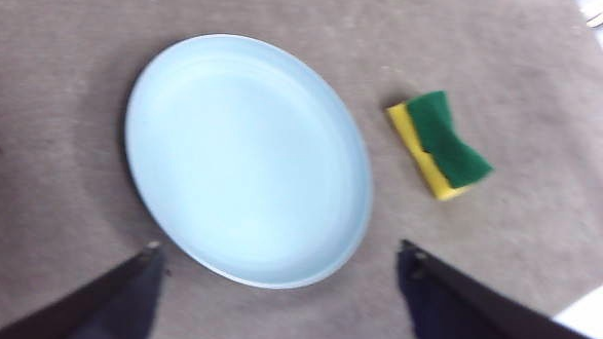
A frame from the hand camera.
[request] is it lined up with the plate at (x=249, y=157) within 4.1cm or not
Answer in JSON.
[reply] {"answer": false}
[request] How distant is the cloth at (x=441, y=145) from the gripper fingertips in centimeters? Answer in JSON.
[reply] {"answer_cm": 36.8}
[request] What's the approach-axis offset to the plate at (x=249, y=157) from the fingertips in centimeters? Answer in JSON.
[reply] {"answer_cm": 24.7}
